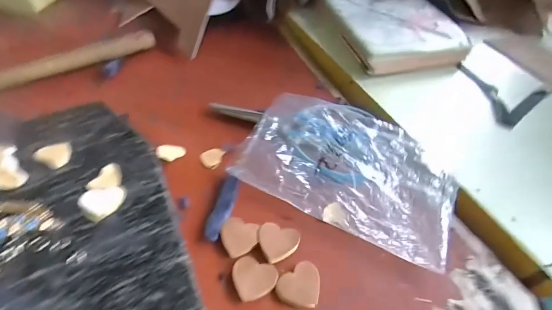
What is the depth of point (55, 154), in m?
0.294
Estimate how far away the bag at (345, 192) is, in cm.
30.9
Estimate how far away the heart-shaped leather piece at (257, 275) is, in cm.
24.6
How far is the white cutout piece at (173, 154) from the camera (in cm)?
31.7
